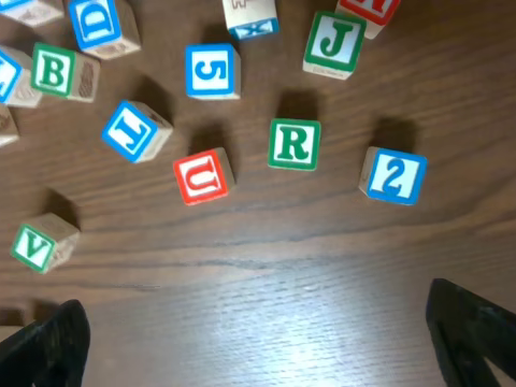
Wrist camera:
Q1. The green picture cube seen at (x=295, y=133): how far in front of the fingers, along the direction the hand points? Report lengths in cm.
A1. 13.5 cm.

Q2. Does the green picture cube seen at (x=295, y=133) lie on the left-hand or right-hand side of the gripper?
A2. Right.

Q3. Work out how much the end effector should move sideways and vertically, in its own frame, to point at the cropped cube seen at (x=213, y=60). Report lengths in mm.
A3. 20 mm to the left and 56 mm up.

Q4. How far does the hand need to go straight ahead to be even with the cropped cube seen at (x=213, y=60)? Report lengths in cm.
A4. 15.3 cm.

